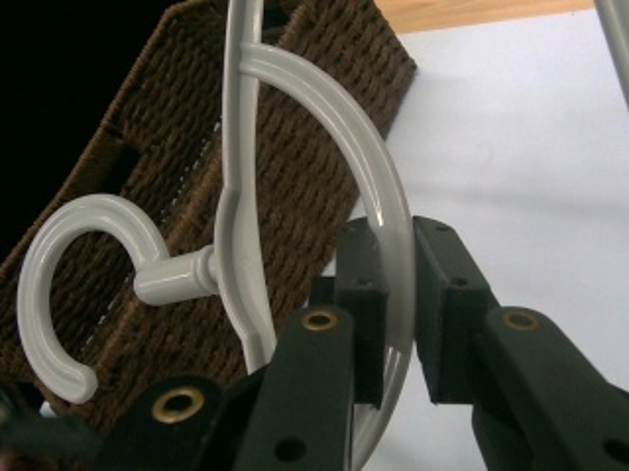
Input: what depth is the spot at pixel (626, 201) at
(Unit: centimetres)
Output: 21.8 centimetres
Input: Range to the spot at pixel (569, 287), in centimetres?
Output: 21.8 centimetres
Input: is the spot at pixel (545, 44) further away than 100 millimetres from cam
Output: yes
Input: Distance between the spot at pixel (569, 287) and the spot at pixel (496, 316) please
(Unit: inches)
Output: 7.1 inches
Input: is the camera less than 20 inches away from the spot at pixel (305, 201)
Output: yes
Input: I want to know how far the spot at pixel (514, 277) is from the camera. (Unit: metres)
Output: 0.239 metres
